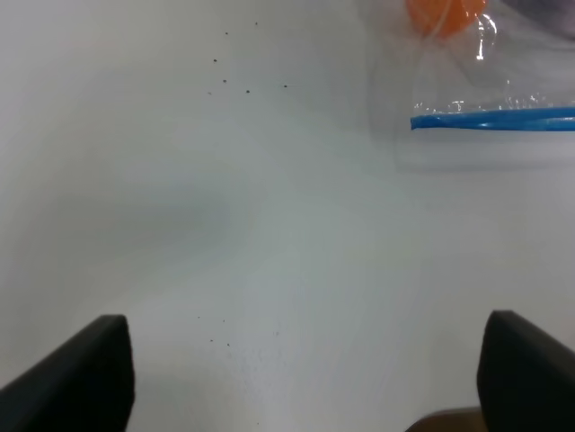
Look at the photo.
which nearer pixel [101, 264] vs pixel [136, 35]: pixel [101, 264]
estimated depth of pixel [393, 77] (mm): 500
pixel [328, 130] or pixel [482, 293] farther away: pixel [328, 130]
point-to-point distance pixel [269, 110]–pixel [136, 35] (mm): 161
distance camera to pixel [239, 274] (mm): 393
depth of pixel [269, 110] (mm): 479
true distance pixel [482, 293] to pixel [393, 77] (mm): 217
